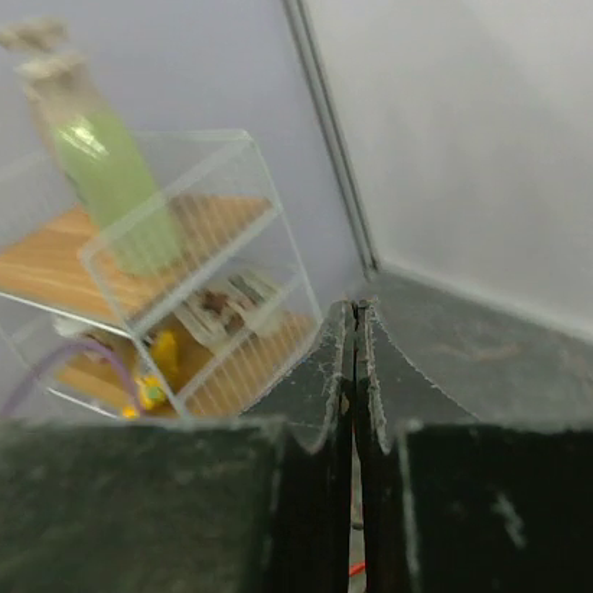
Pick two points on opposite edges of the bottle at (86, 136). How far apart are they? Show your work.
True size ≈ 23.7 cm
Edges: (22, 24), (162, 267)
Apparent size = √((162 − 22)² + (267 − 24)²) = 280 px
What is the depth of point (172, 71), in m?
0.81
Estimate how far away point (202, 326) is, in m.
0.61
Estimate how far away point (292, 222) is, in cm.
103.6
